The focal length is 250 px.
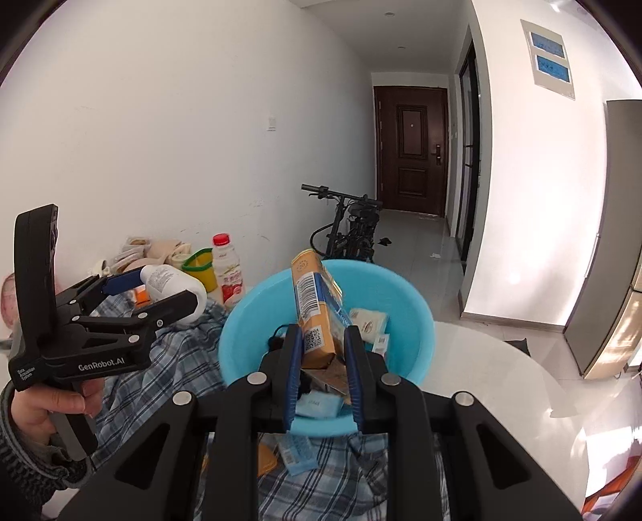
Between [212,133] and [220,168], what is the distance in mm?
173

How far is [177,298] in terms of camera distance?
0.155 metres

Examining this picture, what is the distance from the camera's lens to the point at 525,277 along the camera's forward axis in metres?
1.225

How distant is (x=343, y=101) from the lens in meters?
2.181

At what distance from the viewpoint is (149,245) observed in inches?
26.72

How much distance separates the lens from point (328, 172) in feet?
6.971

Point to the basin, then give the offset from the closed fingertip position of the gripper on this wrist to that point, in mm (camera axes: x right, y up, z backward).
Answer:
(401, 289), offset (128, 5, -244)

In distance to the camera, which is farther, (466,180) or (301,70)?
(466,180)

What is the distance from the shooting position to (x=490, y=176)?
1090mm

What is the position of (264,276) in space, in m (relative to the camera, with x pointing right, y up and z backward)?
(-0.340, -0.045, -1.493)

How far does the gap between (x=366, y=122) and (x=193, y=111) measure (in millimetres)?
2948

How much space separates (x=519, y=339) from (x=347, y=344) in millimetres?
1849

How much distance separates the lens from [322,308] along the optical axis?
137mm

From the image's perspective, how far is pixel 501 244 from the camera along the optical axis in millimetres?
1227

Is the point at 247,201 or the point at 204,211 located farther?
the point at 247,201

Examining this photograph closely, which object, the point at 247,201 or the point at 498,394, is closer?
the point at 498,394

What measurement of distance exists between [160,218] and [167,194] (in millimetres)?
96

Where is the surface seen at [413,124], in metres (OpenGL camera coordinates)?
(1.504, 2.310, -3.255)
